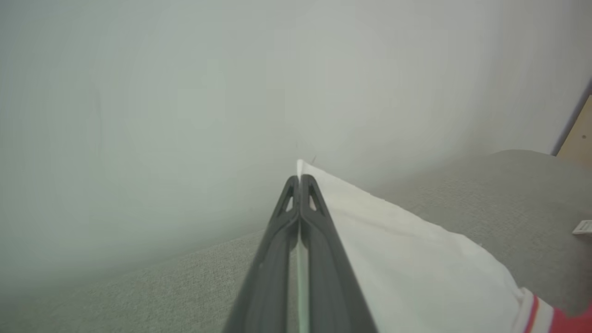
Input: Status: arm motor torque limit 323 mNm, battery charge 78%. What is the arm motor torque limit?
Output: 323 mNm
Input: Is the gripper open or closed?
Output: The gripper is closed, with its tips together.
Input: Please report the distance between the lens and the pale wall located at (185,93). Roughly is fine. Write numbers in words.
Output: Two hundred sixty-five millimetres.
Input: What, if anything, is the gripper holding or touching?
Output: A piece of white fabric
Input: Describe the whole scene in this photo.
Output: Dark gripper fingers meet at the edge of a piece of white fabric, which has red at the lower right. Behind it are a grey, textured surface and a pale wall. Part of a tan, flat object shows at the right edge.
